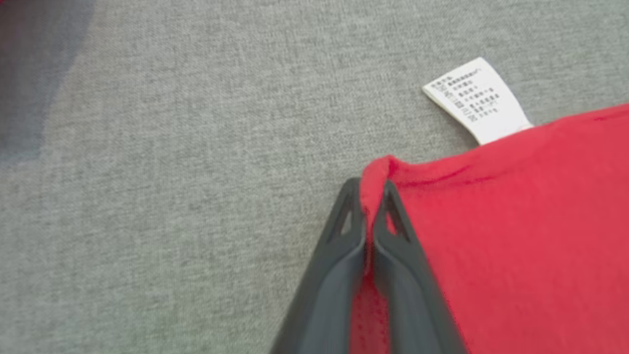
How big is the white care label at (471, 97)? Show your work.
Physical span ≈ 2.9 cm
Edge pixels: (452, 70), (500, 138)
Span in the image = sqrt((500 - 452)^2 + (138 - 70)^2) = 83 px
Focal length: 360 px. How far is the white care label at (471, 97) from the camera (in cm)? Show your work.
Distance from the camera = focal length * physical span / span in the image = 360 * 2.9 / 83 = 12.6 cm
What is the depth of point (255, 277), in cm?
10.2
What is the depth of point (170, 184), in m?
0.109
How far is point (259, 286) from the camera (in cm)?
10.1
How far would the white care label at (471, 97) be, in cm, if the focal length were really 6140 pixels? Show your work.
Distance from the camera = focal length * physical span / span in the image = 6140 * 2.9 / 83 = 214.5 cm
